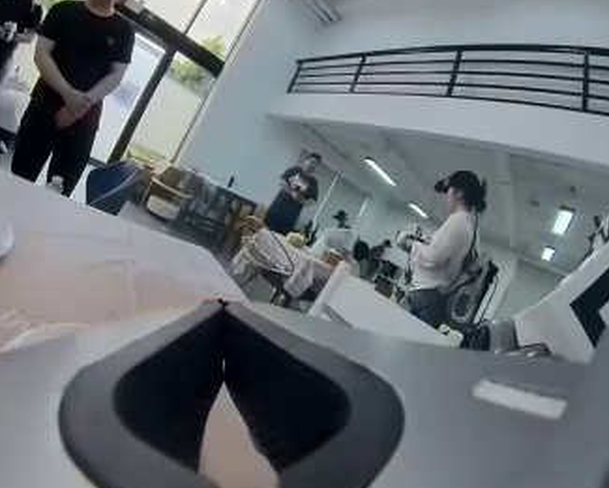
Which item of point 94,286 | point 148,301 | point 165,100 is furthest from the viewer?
point 165,100

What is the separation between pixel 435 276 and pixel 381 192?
16.212 feet

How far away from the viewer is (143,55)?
305.8cm

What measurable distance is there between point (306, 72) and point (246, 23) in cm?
140.6

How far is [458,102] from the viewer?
9.969 ft

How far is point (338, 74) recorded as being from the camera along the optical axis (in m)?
4.169

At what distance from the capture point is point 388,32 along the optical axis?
3.635 meters

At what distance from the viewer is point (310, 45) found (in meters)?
4.557

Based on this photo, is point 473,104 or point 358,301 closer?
point 358,301

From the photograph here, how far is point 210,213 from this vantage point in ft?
11.695

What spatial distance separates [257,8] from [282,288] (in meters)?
4.513

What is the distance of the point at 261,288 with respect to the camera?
2.794m

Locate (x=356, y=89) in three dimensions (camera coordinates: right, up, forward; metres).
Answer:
(0.894, 2.259, 3.930)

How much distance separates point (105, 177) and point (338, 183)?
4.973 m

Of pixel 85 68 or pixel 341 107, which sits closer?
pixel 85 68

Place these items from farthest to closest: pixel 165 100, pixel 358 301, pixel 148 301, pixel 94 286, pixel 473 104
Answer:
1. pixel 165 100
2. pixel 473 104
3. pixel 358 301
4. pixel 148 301
5. pixel 94 286

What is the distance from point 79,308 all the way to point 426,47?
4427 mm

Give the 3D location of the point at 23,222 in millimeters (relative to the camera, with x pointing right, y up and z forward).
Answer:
(-348, 4, 250)

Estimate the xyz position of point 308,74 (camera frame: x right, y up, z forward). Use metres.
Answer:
(0.197, 2.989, 4.536)

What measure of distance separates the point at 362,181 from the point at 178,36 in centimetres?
435.0

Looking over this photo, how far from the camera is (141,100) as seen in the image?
3.342m

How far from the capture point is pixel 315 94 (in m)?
4.346

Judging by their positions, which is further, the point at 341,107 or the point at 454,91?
the point at 341,107
